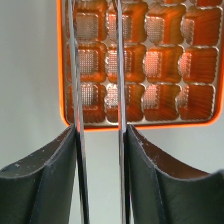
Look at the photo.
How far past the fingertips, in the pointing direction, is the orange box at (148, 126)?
1.7 inches
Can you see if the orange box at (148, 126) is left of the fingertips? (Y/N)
N
